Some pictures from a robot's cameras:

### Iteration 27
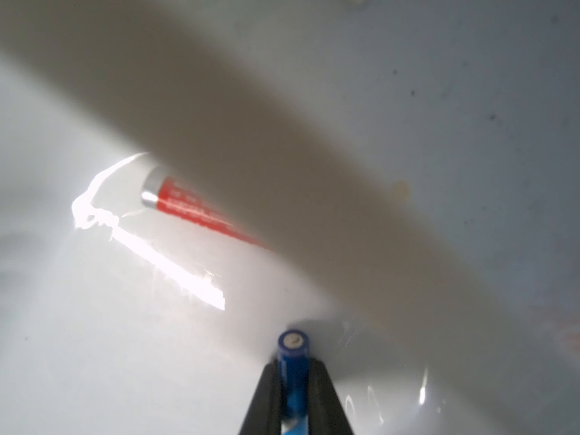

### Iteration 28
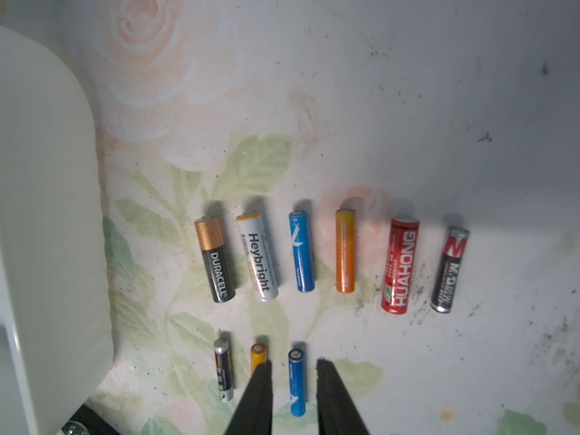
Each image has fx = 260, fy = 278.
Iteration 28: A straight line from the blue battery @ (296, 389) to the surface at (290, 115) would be 159 millimetres long.
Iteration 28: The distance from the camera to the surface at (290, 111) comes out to 138 millimetres.
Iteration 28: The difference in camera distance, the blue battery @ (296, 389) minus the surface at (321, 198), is 27 millimetres.
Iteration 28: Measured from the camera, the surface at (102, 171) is 164 millimetres away.
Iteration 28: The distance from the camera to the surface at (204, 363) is 188 millimetres.
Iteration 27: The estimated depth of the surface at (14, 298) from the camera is 85 millimetres.
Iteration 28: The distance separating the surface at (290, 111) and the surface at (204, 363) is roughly 169 millimetres.
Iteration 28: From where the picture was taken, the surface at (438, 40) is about 120 millimetres away.
